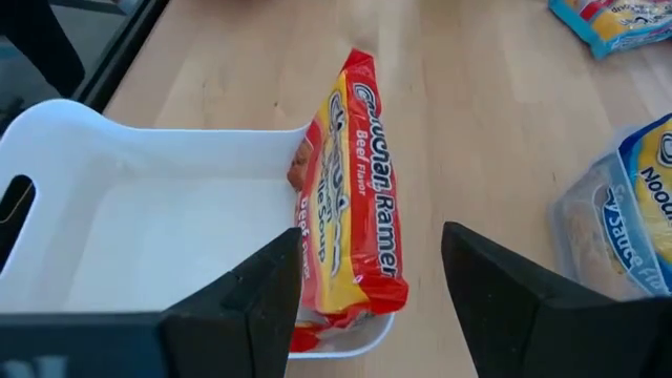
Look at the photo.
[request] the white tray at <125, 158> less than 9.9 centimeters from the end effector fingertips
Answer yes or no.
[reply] No.
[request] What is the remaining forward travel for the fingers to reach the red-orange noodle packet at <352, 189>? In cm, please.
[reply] ~3.7 centimeters.
